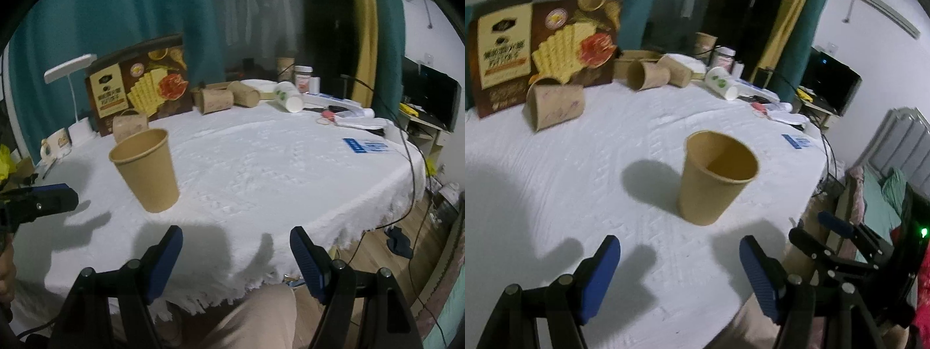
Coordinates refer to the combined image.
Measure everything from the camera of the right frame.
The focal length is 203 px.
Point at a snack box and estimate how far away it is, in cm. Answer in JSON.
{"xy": [543, 56], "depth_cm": 26.9}
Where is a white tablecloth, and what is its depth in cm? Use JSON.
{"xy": [550, 164], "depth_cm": 22.0}
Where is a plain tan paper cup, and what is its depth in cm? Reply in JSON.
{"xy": [716, 178], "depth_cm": 15.2}
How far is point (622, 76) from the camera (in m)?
0.449
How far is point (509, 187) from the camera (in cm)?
18.0
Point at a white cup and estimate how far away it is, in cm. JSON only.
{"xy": [722, 82], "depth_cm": 46.5}
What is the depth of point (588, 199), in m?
0.202
